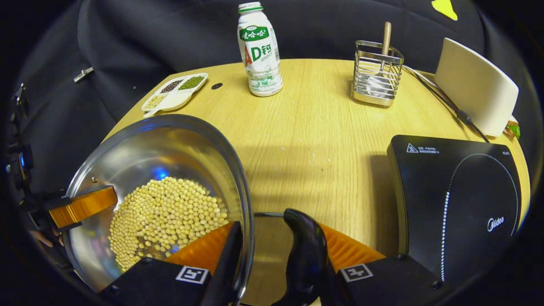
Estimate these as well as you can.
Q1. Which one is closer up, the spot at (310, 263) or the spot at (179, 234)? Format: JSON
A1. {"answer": "spot at (310, 263)"}

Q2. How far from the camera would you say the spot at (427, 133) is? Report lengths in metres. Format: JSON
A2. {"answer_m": 0.209}

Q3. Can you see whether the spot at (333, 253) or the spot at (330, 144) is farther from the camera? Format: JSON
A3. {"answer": "spot at (330, 144)"}

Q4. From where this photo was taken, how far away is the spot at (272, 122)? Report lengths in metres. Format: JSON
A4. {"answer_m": 0.272}

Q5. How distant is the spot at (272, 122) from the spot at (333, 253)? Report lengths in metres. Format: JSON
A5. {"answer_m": 0.225}

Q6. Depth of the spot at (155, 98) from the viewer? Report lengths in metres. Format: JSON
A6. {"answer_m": 0.379}

